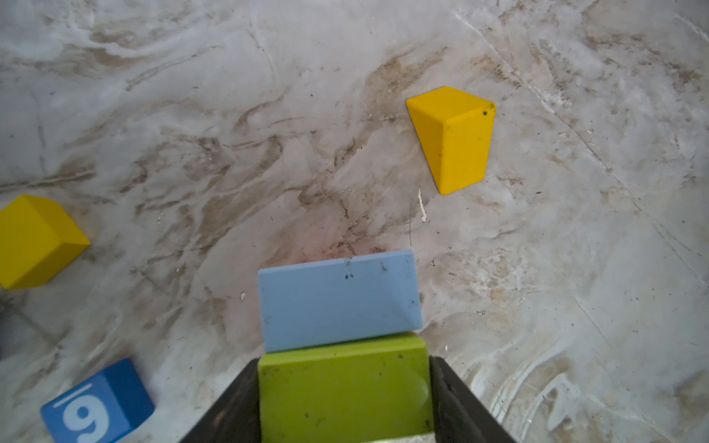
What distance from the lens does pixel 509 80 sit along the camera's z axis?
0.517 ft

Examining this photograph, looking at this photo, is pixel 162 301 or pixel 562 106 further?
pixel 562 106

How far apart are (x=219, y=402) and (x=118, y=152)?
0.456ft

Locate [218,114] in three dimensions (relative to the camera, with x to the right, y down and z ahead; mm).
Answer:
(-75, -63, 141)

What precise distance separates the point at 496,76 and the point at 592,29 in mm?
76

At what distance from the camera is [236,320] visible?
134 millimetres

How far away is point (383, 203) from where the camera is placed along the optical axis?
145 millimetres

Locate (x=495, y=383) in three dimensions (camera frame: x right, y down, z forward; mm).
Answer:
(83, 80, 143)

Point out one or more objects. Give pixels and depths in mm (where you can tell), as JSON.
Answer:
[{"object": "light blue slab", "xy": [339, 301], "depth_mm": 95}, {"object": "lime slab", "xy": [345, 395], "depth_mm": 85}, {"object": "yellow cube", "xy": [34, 241]}, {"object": "blue cube", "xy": [98, 402], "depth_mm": 113}, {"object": "yellow wedge", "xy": [450, 140], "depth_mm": 127}]

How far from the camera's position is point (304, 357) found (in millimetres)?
86

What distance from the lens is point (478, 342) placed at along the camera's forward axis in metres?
0.144

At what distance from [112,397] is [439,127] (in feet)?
0.639

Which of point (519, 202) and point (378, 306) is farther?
point (519, 202)

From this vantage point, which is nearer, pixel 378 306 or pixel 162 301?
pixel 378 306

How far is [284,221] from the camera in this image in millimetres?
140

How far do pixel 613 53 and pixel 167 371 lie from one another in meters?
0.324

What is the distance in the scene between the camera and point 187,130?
0.139 m

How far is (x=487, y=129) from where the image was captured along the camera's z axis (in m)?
0.130
